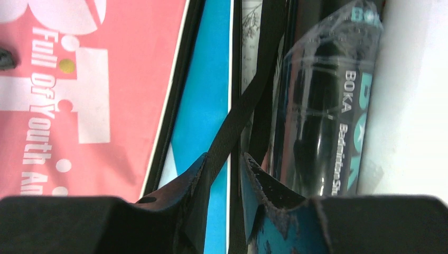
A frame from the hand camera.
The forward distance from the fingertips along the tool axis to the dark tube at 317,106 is 0.032 m.
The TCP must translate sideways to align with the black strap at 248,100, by 0.020 m to the right.
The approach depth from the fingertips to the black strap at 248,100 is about 0.067 m.
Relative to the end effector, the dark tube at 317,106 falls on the right.
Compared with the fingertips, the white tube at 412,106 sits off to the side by 0.119 m to the right.
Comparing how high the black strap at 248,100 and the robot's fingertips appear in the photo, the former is higher.
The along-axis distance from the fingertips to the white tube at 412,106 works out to 0.022 m.
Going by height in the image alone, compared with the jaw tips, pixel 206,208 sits lower.
